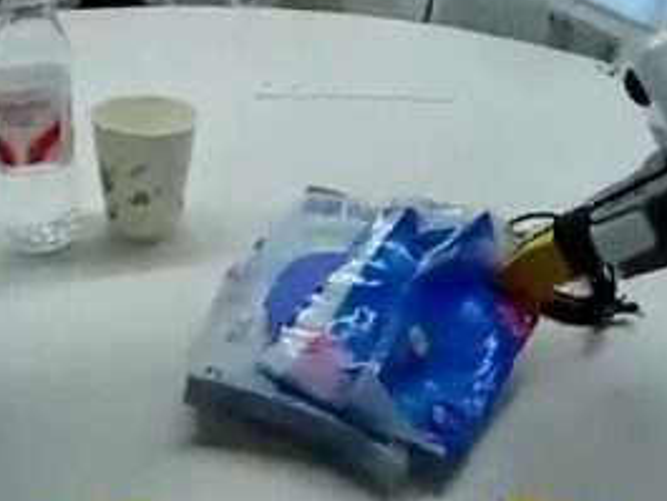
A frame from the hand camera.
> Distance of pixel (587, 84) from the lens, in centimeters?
Close to 113.6 cm.
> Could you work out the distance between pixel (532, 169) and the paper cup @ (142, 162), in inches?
I get 16.8 in.
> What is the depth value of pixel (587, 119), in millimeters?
Looks like 825 mm.
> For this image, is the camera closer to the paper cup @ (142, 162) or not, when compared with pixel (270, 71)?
Yep.
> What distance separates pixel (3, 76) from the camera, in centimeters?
The camera is 23.7 cm from pixel (3, 76).
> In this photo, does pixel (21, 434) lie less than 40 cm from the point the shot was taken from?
Yep.
